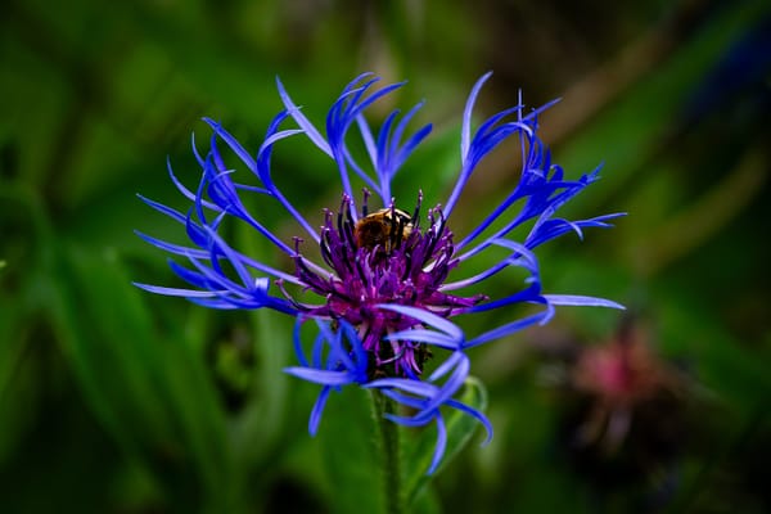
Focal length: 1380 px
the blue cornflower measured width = 5.8 cm
